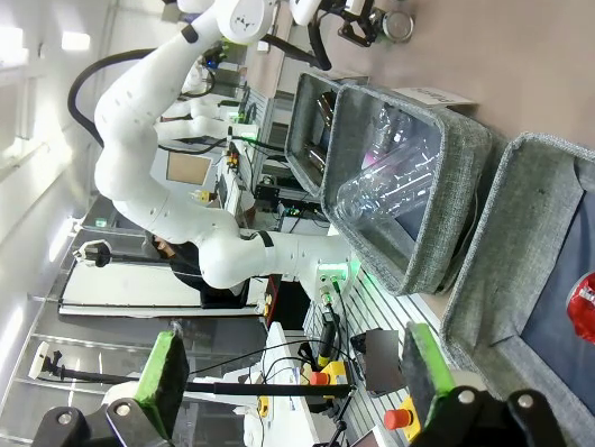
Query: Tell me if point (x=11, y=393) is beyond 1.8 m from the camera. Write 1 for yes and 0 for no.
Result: 1
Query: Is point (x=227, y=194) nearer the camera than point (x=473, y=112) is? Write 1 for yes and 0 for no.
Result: 0
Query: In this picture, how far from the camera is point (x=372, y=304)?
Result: 0.92 m.
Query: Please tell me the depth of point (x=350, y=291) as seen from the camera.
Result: 1.02 m.
